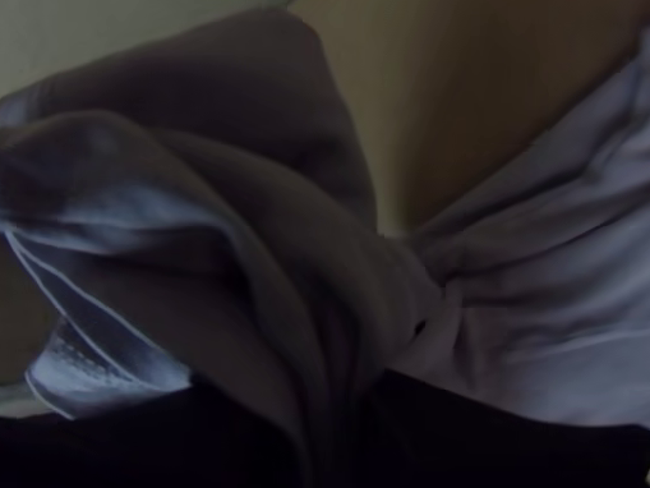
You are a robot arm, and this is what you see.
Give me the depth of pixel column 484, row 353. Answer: Looks like 21.9 cm.
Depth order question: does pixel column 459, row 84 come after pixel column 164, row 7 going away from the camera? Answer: Nope
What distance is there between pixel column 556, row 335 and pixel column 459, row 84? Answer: It's about 15.2 cm.
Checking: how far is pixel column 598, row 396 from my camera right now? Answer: 18.7 cm from the camera.
